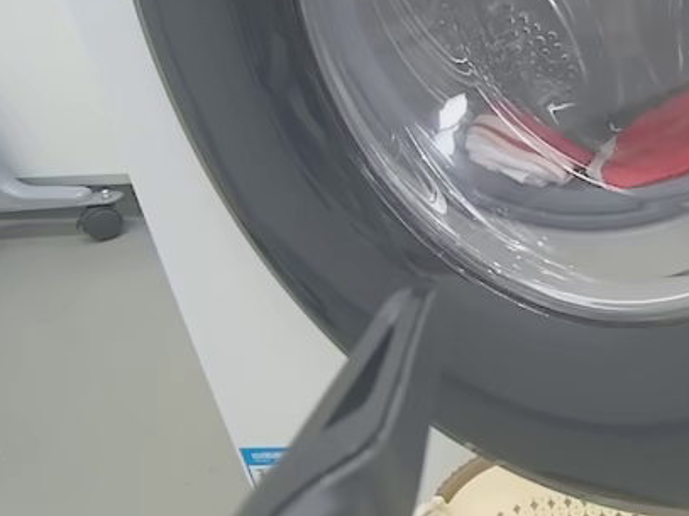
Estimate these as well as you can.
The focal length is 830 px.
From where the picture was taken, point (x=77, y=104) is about 133 cm away.
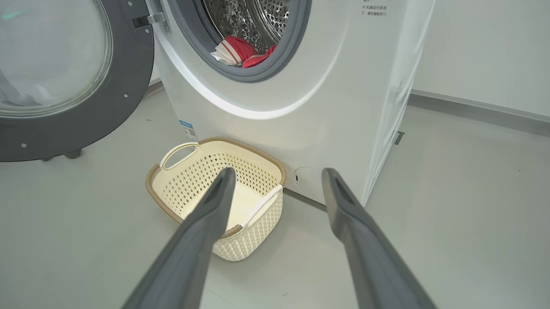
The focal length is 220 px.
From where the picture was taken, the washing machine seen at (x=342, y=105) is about 39 cm away.
